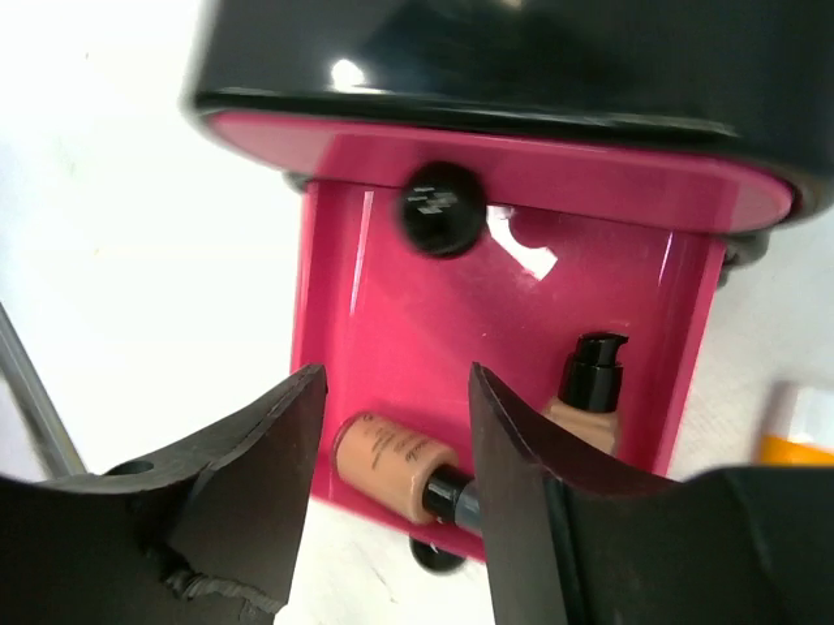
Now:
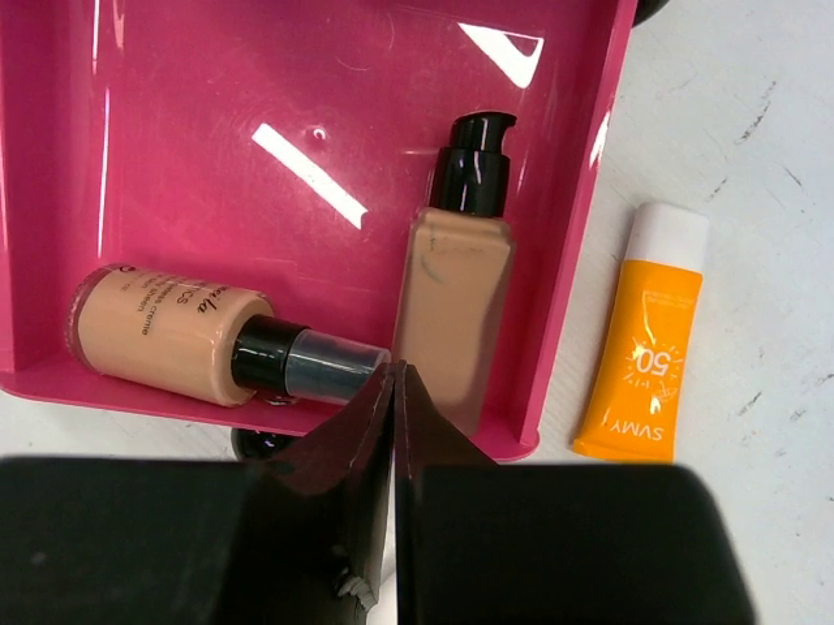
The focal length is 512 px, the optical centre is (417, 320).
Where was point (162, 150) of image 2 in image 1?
[392, 343]
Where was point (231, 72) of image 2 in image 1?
[435, 298]
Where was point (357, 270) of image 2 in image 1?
hidden
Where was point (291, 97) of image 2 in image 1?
[472, 313]
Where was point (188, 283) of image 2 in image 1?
[402, 434]
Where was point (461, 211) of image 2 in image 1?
[578, 407]
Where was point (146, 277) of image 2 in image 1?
[377, 427]
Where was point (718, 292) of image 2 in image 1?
out of view
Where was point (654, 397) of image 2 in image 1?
hidden
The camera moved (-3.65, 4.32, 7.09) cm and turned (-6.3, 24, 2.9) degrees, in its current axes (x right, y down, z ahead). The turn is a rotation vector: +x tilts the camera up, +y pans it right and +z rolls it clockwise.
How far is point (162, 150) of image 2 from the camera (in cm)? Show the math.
Same point in image 1: (392, 343)
Lens distortion: small
Without the rotation = (392, 343) rotated by (6.3, -24, -2.9) degrees = (158, 293)
Shift in y = 293 - 150 = 143 px
Pixels from centre = 293 - 320 = -27 px
Depth = (focal length · move down - pixels from centre · move ahead) / shift = (512 · 4.32 - (-27) · 7.09) / 143 = (2211.84 - (-191.43)) / 143 = 2403.27 / 143 = 16.8 cm
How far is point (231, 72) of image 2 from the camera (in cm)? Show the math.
Same point in image 1: (435, 298)
Lens distortion: small
Without the rotation = (435, 298) rotated by (6.3, -24, -2.9) degrees = (206, 241)
Shift in y = 241 - 72 = 169 px
Pixels from centre = 241 - 320 = -79 px
Depth = (focal length · move down - pixels from centre · move ahead) / shift = (512 · 4.32 - (-79) · 7.09) / 169 = (2211.84 - (-560.11)) / 169 = 2771.95 / 169 = 16.4 cm
